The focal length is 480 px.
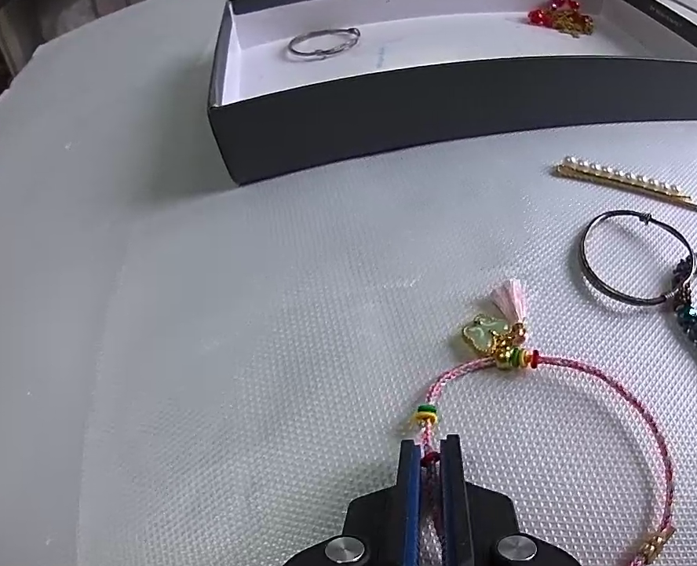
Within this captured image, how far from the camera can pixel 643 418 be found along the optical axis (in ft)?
0.40

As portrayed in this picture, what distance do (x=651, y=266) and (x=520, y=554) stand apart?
135 mm

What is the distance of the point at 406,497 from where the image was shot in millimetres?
91

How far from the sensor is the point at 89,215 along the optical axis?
0.727 feet

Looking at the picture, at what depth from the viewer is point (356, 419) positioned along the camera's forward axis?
136mm

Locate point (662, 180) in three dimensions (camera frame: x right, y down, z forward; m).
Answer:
(0.143, -0.053, 0.188)

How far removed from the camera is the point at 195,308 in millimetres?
172

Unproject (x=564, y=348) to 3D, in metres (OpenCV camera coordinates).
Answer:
(0.068, 0.020, 0.141)

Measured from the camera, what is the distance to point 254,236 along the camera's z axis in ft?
0.62

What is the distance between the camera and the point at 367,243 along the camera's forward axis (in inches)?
7.07

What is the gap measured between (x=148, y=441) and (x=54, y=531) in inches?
1.94

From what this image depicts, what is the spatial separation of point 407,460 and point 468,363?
0.154 feet

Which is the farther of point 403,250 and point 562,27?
point 562,27

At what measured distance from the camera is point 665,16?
25.2 centimetres

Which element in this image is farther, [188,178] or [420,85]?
[188,178]

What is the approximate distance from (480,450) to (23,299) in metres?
0.21

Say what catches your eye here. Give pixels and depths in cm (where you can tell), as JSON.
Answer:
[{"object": "silver bangle", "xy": [323, 42]}, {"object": "dark open box", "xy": [488, 93], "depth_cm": 19.7}, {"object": "pink cord bracelet", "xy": [629, 423]}, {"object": "pearl hair clip", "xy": [629, 184], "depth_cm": 18.4}]

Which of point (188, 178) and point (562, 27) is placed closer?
point (188, 178)
